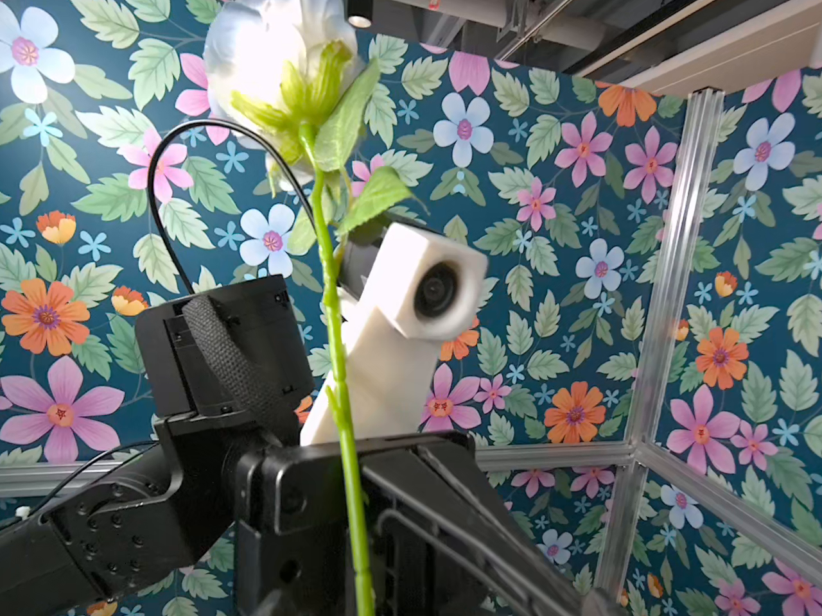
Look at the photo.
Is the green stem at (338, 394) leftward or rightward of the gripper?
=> Left
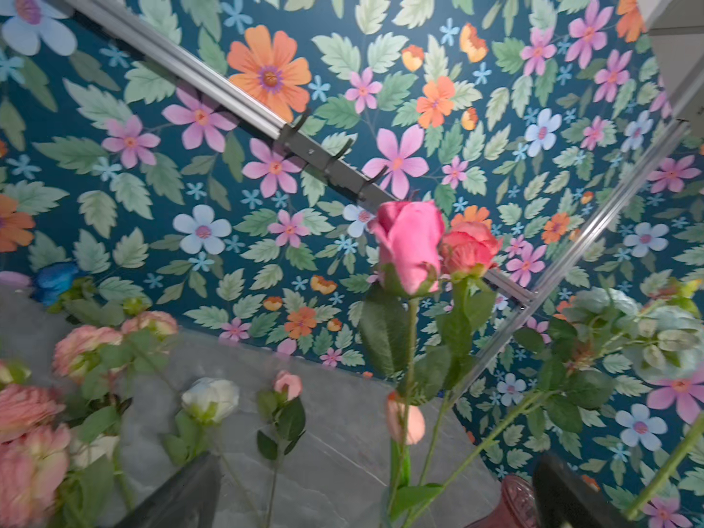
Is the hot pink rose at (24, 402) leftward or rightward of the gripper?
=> Left
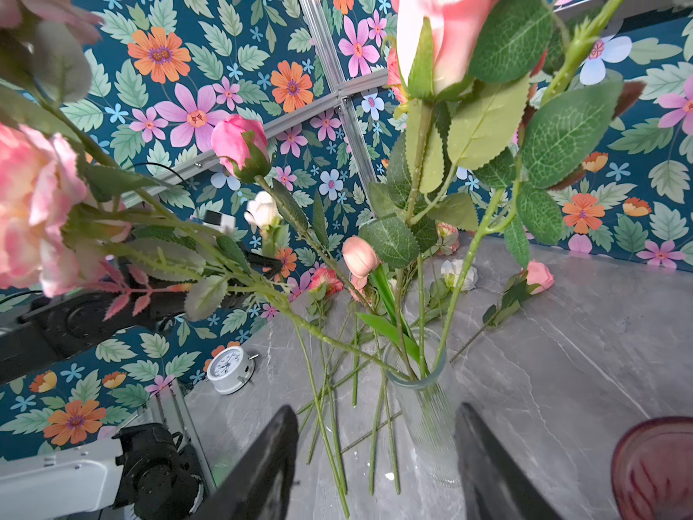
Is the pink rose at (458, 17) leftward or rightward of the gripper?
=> Right
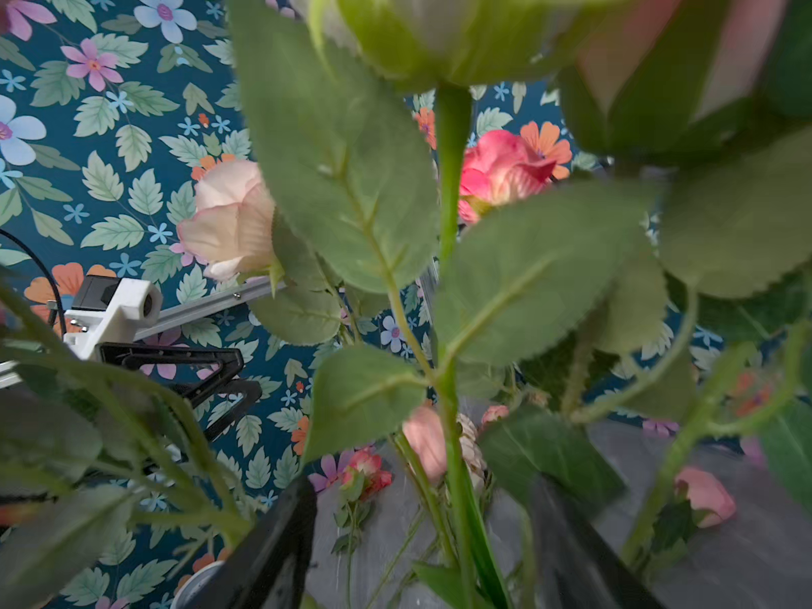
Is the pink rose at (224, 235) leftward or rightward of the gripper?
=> Left
